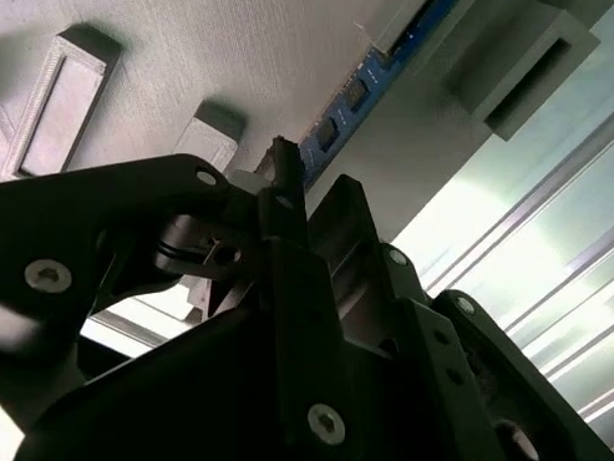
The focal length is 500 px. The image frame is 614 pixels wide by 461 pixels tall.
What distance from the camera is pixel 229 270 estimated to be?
0.362ft

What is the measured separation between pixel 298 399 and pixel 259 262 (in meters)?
0.037

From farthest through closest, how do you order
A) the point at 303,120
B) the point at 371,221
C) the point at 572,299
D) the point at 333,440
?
the point at 572,299
the point at 303,120
the point at 371,221
the point at 333,440

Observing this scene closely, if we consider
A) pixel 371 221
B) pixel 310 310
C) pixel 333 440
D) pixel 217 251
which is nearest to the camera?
pixel 333 440

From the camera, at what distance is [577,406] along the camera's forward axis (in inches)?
10.33

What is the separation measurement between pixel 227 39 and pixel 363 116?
51mm

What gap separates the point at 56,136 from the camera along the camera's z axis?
159mm

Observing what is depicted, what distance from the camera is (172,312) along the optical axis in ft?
0.735

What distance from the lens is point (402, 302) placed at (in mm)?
108

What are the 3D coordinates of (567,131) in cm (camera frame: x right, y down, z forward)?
(9.3, -3.5, 18.1)

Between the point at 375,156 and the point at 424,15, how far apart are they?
0.186 feet

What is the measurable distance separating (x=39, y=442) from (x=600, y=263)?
221mm

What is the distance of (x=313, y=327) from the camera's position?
85 millimetres

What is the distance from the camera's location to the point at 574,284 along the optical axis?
0.219 metres

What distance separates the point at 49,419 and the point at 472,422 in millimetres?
62

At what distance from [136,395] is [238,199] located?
0.209ft

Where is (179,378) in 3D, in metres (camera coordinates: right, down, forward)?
(-0.018, 0.021, 0.070)

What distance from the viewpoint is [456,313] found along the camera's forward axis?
122 millimetres

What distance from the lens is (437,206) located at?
0.195 m

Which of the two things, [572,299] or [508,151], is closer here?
[508,151]

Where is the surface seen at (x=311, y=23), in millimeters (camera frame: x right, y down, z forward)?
(1, -64, 152)

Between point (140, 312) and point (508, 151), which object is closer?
point (508, 151)

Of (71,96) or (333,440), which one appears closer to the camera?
(333,440)
